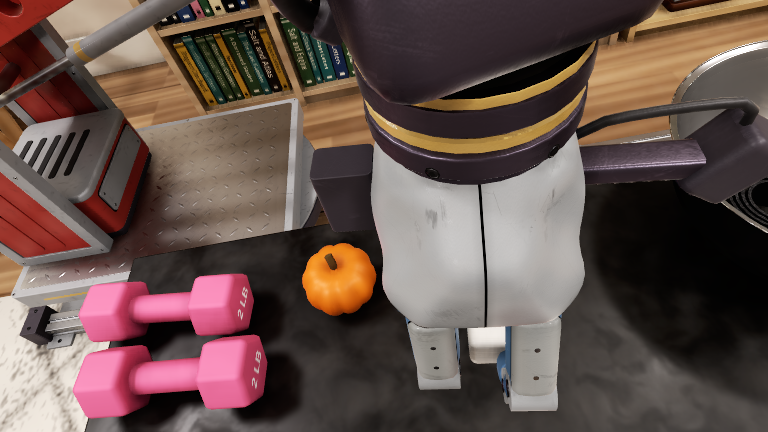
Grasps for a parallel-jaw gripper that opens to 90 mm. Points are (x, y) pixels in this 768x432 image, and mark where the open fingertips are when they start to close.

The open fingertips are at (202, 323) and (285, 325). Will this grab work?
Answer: No

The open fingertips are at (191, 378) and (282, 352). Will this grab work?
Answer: Yes

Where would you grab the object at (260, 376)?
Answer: [[194, 374], [278, 365]]

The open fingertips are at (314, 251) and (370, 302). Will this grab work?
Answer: Yes

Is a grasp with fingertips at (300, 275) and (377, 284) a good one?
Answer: Yes

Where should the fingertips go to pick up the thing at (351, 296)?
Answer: [[314, 313], [360, 242]]

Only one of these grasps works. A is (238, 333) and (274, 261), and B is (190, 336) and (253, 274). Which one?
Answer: B

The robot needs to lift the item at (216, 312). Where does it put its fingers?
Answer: [[189, 339], [257, 275]]

